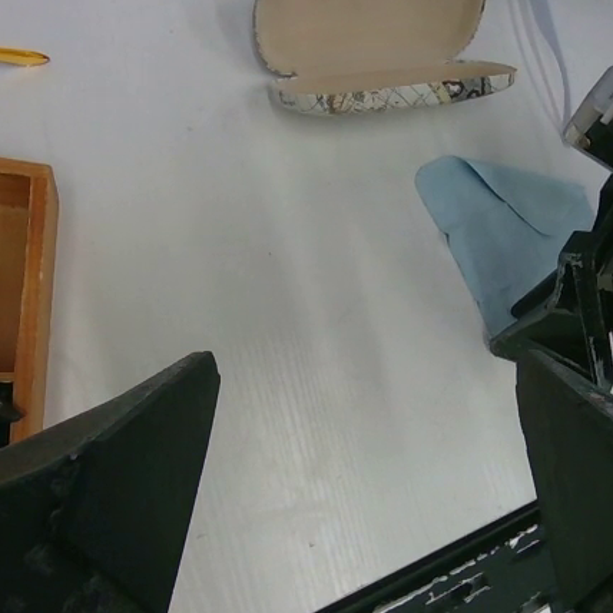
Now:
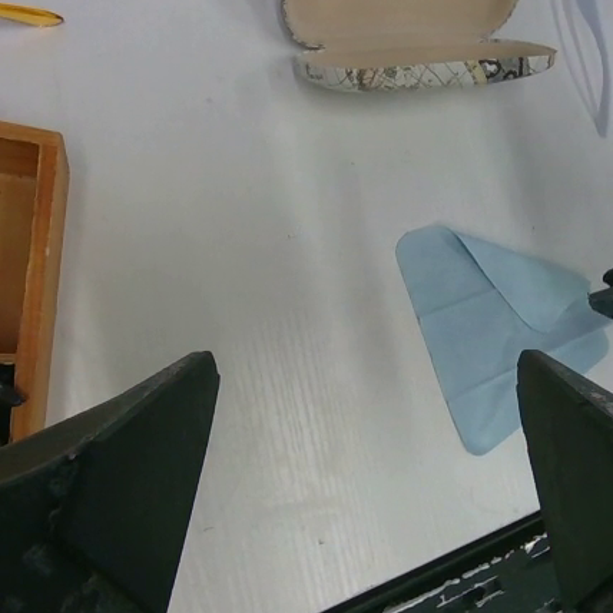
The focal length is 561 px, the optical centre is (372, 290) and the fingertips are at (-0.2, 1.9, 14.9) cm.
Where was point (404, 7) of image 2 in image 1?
[371, 34]
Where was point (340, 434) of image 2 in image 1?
[326, 440]
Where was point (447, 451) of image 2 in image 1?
[430, 454]
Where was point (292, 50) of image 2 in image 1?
[267, 79]
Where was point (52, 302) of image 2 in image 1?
[46, 324]
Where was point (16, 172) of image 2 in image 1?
[9, 203]
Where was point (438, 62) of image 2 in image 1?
[405, 85]
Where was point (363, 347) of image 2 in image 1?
[346, 356]
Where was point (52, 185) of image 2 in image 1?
[43, 214]
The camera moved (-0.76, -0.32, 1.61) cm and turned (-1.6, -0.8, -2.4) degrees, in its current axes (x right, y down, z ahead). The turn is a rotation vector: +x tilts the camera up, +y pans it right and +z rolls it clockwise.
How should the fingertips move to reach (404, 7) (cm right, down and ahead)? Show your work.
Match in image 1: (371, 34)
Lens distortion: small
Without the rotation = (371, 34) rotated by (1.6, 0.8, 2.4) degrees = (390, 15)
Shift in x = 390 - 404 = -14 px
Pixels from centre = 390 - 372 = 18 px
Depth = (focal length * move right - pixels from centre * move ahead) / shift = (561 * (-0.76) - 18 * 1.61) / (-14) = (-426.36 - 28.98) / (-14) = -455.34 / (-14) = 32.5 cm
Right of the camera ~ 1.9 cm
Down from the camera ~ -16.6 cm
Offset = (right, down, depth) - fingertips = (1.9, -16.6, 32.5) - (-0.2, 1.9, 14.9) = (2.1, -18.5, 17.6) cm
If I closed now, would that point be between the fingertips? no
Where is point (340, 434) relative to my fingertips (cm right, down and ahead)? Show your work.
Match in image 1: (326, 440)
Lens distortion: small, but the shift is too small to rely on once the turn is undone
Estimated depth ~ 29.6 cm
Right of the camera = (x - centre x) * depth / focal length = (340 - 372) * 29.6 / 561 = -1.7 cm
Down from the camera = (y - centre y) * depth / focal length = (434 - 290) * 29.6 / 561 = 7.6 cm
Offset = (right, down, depth) - fingertips = (-1.7, 7.6, 29.6) - (-0.2, 1.9, 14.9) = (-1.5, 5.7, 14.7) cm
If I closed now, would that point be between the fingertips? no
